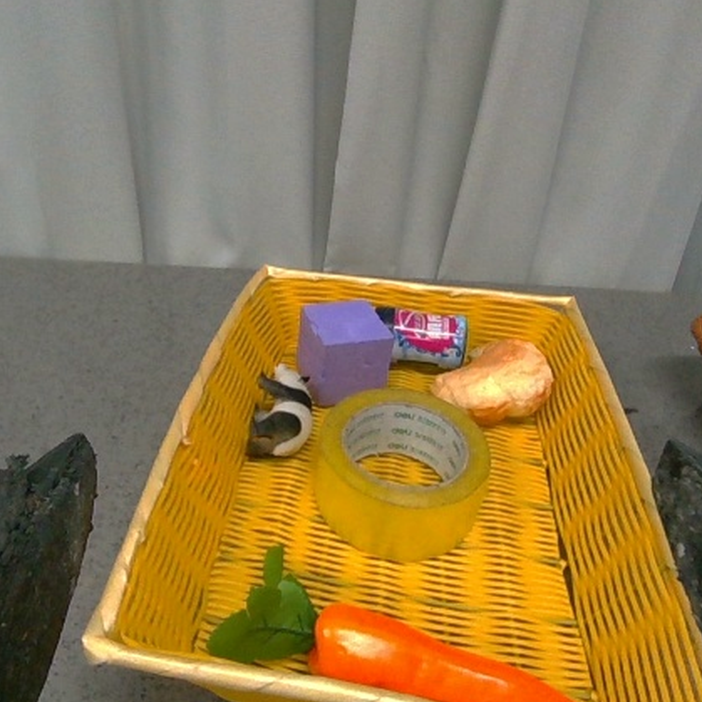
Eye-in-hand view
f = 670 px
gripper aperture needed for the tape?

4.0 in

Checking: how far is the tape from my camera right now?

15.6 in

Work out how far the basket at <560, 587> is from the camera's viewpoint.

15.9 in

